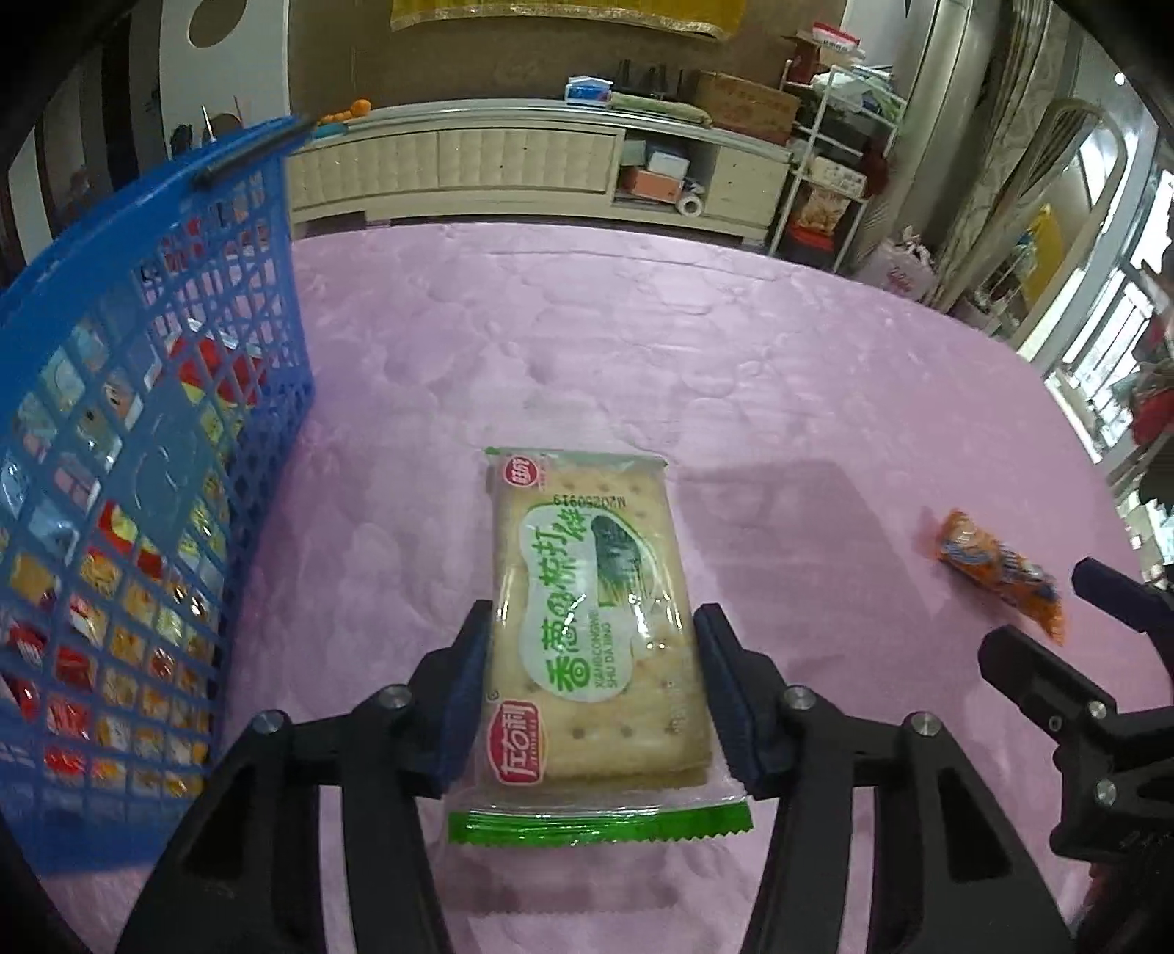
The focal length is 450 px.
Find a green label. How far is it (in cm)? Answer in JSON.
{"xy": [593, 571], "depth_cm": 12.5}
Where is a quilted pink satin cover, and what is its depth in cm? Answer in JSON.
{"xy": [821, 419], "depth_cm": 22.6}
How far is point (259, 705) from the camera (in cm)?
10.8
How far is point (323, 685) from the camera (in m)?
0.118
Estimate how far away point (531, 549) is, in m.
0.127
